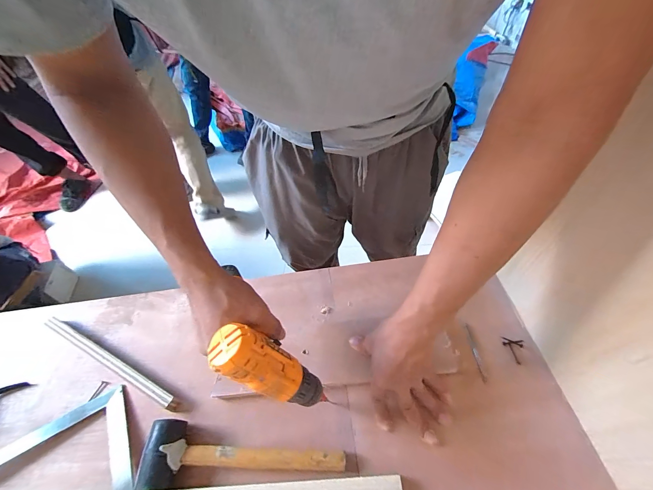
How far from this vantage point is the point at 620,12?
16.7 centimetres

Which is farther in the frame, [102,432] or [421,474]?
[102,432]

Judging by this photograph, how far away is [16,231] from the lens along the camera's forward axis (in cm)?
160.4

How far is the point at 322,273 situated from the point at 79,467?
47.2 cm

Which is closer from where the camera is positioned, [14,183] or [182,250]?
[182,250]

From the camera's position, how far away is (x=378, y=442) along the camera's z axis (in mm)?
415

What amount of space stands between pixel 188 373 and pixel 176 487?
0.486 feet

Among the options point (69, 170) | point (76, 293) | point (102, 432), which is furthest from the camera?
point (69, 170)

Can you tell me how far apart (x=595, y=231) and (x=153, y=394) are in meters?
0.647

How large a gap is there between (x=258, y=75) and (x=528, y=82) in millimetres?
222

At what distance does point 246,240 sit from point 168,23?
1.473 m

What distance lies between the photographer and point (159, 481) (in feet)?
1.235

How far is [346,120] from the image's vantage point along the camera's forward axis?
1.134 feet

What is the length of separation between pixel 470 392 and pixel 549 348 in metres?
0.141

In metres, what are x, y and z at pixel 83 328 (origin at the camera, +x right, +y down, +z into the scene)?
(-0.464, 0.160, 0.554)

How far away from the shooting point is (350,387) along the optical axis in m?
0.462

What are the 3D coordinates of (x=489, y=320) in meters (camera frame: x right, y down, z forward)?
(0.287, 0.132, 0.509)

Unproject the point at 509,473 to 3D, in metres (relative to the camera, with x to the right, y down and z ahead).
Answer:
(0.243, 0.303, 0.384)

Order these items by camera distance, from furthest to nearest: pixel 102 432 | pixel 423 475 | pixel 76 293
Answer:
pixel 76 293 → pixel 102 432 → pixel 423 475

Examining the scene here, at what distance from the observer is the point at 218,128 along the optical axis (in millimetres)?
2047

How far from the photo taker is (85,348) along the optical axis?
51.5 cm

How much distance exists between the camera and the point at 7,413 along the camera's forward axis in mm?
465

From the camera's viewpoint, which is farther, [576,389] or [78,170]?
[78,170]
